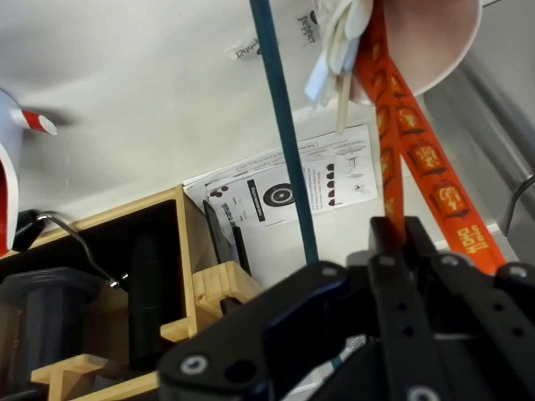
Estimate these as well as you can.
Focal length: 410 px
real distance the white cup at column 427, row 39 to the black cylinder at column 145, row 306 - 13.6 in.
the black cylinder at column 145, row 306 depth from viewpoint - 15.8 in.
